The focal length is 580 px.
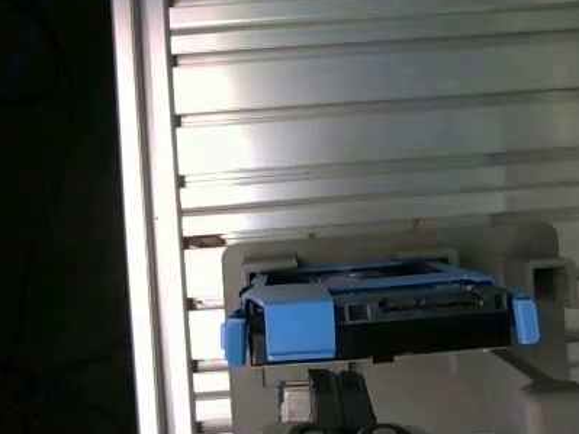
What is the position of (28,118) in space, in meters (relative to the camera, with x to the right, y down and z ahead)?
(-0.546, -0.207, 1.191)

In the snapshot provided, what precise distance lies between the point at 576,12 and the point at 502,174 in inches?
4.79

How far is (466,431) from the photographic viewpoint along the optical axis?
0.371 m

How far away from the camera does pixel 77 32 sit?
1190 millimetres

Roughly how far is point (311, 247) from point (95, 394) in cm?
100.0

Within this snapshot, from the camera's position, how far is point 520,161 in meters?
0.375

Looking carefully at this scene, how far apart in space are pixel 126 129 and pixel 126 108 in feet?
0.047

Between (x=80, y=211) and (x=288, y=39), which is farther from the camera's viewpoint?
(x=80, y=211)

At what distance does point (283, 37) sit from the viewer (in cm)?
37.1

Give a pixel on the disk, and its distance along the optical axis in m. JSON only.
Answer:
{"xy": [392, 308], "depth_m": 0.221}

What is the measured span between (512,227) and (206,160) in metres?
0.204

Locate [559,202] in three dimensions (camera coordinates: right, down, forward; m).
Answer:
(0.179, -0.010, 0.376)

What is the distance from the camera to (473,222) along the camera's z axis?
377 mm

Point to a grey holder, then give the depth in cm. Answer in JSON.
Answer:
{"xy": [537, 259], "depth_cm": 34.5}

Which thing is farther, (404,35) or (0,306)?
(0,306)

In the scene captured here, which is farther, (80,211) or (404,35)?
(80,211)

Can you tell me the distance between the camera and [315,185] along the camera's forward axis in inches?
14.75

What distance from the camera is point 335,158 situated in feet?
1.228

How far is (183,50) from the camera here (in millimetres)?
371
